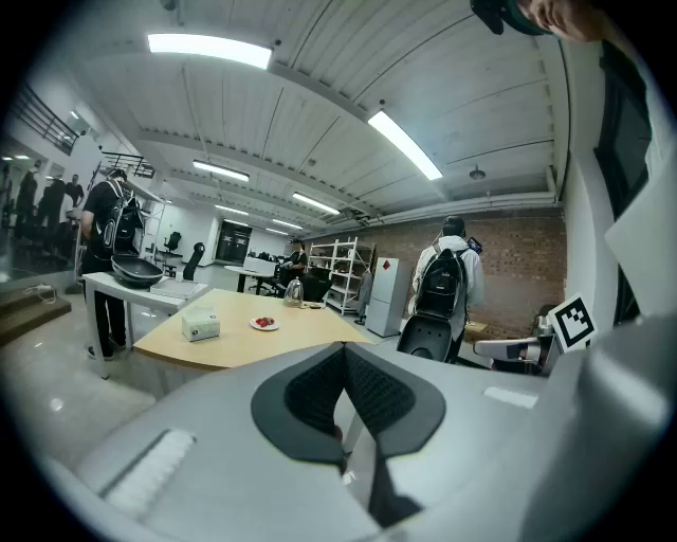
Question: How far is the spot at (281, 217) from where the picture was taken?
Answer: 5421 mm.

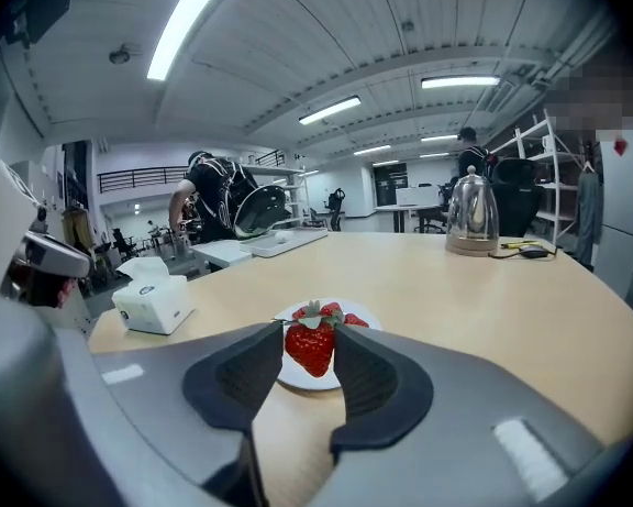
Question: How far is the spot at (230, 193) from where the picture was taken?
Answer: 1029 mm.

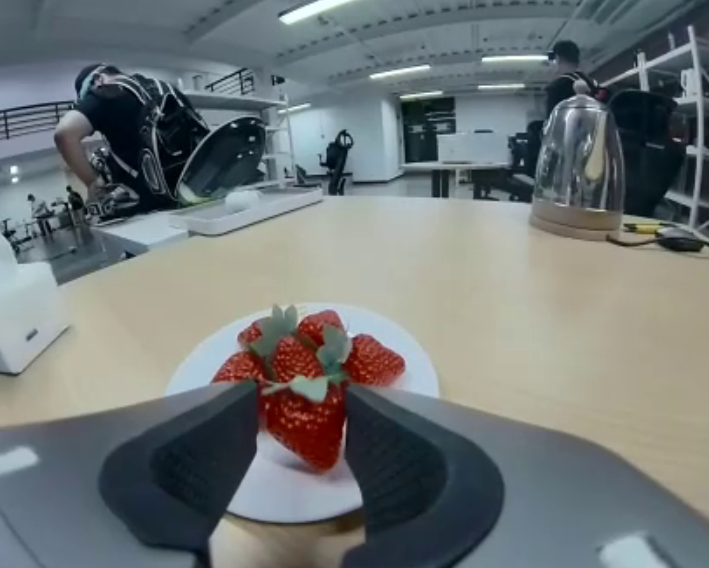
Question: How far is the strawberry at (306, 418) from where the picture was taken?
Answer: 107 mm.

